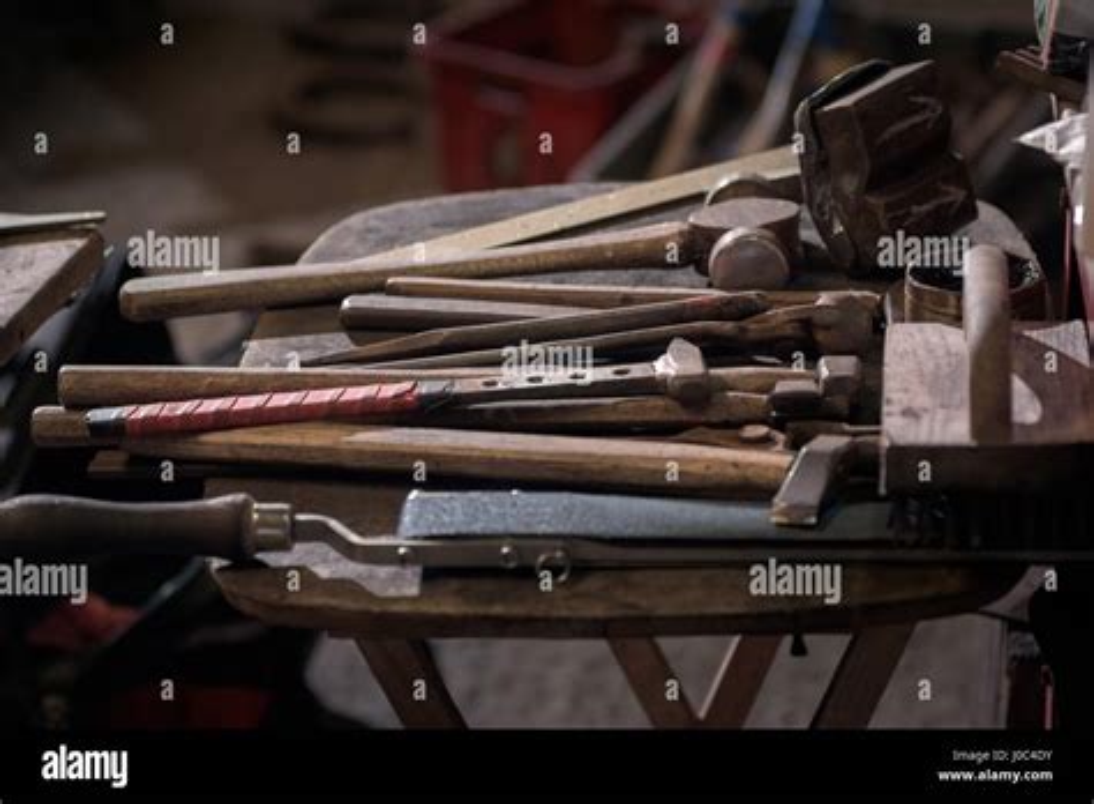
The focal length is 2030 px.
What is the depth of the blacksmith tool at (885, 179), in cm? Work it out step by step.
Opposite edges: (825, 85), (880, 268)
Real size across the line of sight ≈ 21.9 cm
Size in the image = √((880 − 825)² + (268 − 85)²) = 191 px
Distance = focal length × real size / size in the image = 2030 × 21.9 / 191 = 232.8 cm
